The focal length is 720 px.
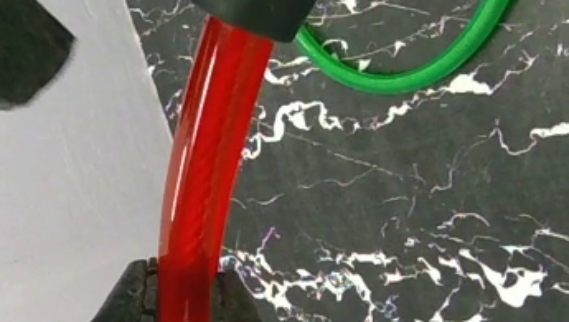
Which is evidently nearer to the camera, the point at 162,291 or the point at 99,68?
the point at 162,291

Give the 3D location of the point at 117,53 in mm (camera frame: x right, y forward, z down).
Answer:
(-166, 699, -106)

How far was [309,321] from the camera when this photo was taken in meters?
0.630

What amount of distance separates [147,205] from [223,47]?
1.958 ft

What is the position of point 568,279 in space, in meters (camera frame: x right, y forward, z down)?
(0.158, 0.421, 0.068)

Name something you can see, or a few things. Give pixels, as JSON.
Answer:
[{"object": "red cable", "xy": [195, 203]}]

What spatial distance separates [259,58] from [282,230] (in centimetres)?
50.5

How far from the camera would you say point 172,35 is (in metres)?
0.658

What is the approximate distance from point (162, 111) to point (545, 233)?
1.348 feet

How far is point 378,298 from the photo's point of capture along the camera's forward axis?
0.550 m

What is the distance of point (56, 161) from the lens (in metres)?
0.651

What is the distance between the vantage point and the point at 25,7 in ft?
0.296

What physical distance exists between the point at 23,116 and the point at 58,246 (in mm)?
125

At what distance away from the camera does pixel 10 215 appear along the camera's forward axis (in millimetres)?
620

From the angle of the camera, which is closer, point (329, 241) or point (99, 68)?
point (329, 241)

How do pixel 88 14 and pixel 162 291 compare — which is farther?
pixel 88 14

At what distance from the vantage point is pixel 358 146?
0.517m

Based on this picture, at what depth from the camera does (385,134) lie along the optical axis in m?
0.494
